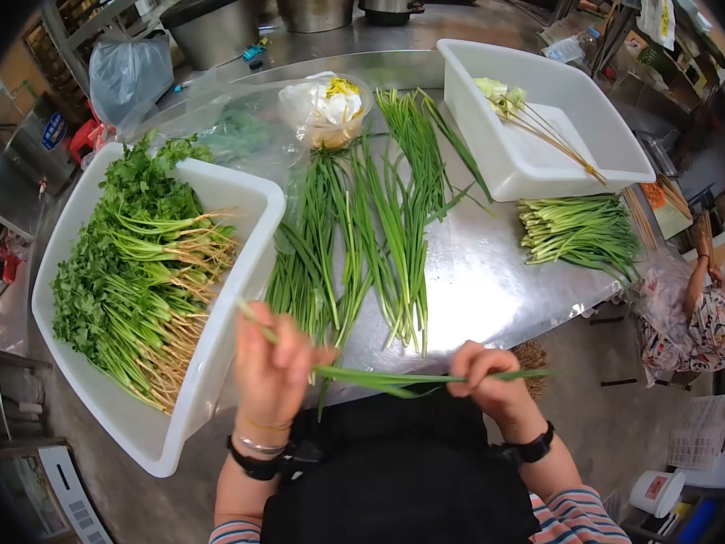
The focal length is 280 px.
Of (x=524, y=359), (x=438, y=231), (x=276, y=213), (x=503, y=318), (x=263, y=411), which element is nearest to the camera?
(x=263, y=411)

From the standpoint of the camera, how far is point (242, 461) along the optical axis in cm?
24.2

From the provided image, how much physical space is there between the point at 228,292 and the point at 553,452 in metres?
0.45

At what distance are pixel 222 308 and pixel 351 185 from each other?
305 millimetres

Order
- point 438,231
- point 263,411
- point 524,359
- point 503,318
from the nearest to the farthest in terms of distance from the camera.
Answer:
point 263,411, point 503,318, point 438,231, point 524,359

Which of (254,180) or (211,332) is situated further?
(254,180)

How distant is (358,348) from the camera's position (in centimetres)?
38.7

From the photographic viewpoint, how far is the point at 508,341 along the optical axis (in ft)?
1.30

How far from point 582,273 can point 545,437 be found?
33.5 centimetres

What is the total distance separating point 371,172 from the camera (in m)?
0.47

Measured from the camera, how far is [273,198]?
294 millimetres

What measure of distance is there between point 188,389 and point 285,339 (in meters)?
0.12

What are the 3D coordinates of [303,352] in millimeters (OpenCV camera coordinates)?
(-52, 70, 234)

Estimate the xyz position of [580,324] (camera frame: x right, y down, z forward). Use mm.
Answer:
(1074, 261, 1054)

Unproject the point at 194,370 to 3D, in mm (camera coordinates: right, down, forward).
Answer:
(-168, 98, 229)

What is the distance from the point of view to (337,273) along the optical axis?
43.0cm

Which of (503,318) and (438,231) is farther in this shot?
(438,231)

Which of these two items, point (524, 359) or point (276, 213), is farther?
point (524, 359)

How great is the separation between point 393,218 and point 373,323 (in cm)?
17.1

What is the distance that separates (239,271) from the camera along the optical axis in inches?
10.50

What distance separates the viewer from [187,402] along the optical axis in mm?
217

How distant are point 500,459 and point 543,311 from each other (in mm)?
261

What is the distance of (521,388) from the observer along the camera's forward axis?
261 mm
